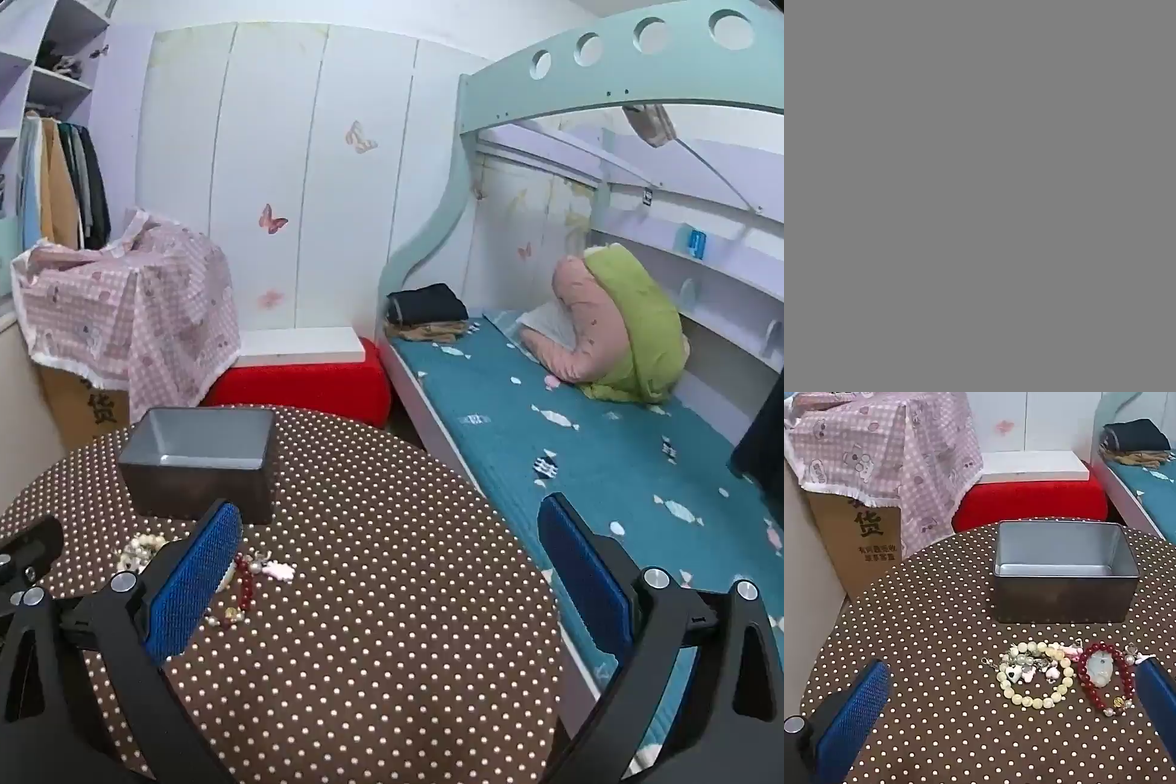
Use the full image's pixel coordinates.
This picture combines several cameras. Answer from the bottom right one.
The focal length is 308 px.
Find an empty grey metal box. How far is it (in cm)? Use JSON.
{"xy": [1064, 578], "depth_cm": 28.2}
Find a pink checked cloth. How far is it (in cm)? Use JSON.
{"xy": [881, 452], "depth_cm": 76.2}
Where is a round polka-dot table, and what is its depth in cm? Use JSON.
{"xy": [965, 764], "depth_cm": 21.5}
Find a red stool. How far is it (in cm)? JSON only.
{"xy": [1032, 504], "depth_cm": 141.3}
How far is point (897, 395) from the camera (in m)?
0.83
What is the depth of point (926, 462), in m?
0.89
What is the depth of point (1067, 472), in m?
1.38
